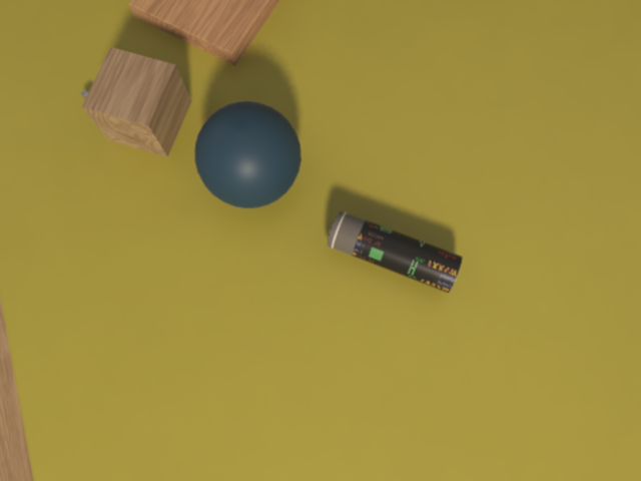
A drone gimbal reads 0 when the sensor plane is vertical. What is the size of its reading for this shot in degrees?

73

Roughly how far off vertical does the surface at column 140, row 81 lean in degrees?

90

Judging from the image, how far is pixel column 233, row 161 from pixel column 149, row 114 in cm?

6.1

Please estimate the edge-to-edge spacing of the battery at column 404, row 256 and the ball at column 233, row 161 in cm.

2.9

